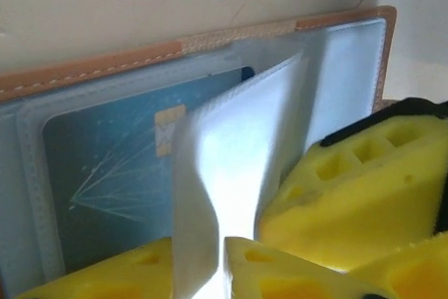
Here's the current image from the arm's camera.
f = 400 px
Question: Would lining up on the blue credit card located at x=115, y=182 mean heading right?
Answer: No

